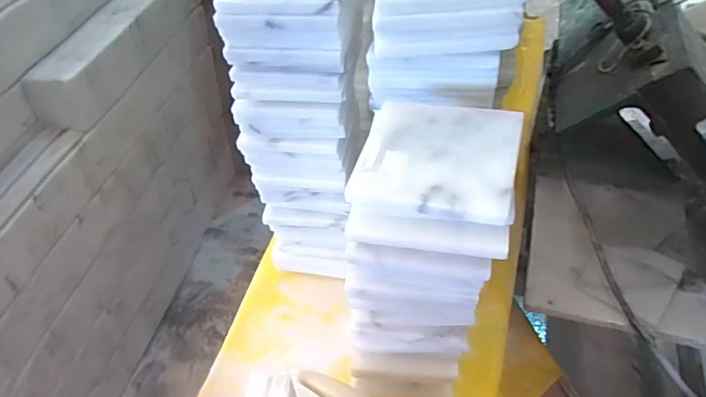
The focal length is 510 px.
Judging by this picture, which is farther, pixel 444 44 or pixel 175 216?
pixel 175 216

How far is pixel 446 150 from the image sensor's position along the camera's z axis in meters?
0.34

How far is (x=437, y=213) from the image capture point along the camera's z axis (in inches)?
12.23

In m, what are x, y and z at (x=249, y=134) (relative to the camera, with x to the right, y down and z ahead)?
(-0.101, -0.062, 0.489)

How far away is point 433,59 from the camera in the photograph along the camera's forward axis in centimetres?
40.0

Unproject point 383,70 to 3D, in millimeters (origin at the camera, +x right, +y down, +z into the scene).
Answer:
(24, -103, 414)

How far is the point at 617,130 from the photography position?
750mm

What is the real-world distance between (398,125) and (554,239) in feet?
1.57

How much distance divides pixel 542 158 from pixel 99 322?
90.5cm

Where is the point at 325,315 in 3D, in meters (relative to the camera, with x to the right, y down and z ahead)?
(-0.034, 0.141, 0.607)

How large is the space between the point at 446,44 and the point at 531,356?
50.9 cm

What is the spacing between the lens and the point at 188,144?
1.31 meters

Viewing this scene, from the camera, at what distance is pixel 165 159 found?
1.22 metres

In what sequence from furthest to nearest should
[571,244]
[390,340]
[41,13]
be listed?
1. [41,13]
2. [571,244]
3. [390,340]

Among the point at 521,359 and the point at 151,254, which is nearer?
the point at 521,359

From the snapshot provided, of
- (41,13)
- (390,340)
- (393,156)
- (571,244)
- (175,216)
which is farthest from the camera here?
(175,216)

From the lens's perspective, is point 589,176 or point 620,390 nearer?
point 589,176

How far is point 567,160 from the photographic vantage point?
0.80m

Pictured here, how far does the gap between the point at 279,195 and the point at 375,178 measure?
0.24 metres

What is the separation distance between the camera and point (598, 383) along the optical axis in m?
1.40

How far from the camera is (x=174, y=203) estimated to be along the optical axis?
4.171 ft

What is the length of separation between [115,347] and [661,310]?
1.02 m

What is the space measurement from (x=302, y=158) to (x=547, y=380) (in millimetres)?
460
